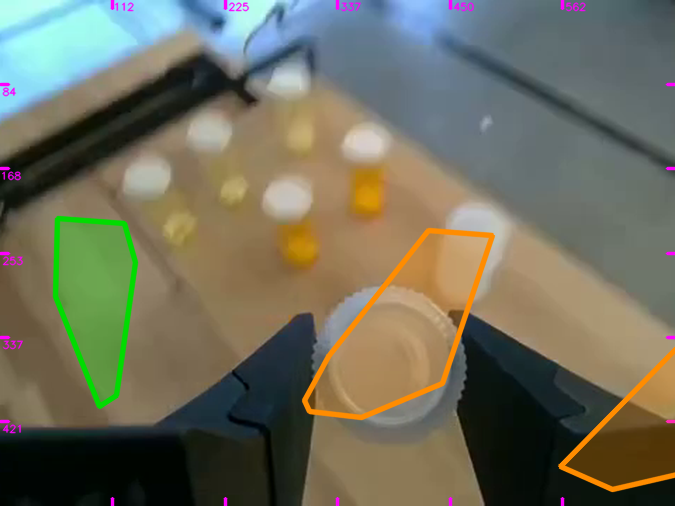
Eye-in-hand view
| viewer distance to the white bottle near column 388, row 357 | 9.1cm |
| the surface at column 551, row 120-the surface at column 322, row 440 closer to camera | the surface at column 322, row 440 |
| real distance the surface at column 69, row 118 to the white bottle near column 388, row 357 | 69.3cm |
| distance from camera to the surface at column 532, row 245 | 30.0cm |
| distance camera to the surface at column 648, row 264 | 140.0cm |
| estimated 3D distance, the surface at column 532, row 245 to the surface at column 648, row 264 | 139.0cm |
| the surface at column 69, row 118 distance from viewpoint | 63.0cm |
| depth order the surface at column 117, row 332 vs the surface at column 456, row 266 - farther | the surface at column 117, row 332 |
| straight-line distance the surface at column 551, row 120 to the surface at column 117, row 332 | 180.3cm |
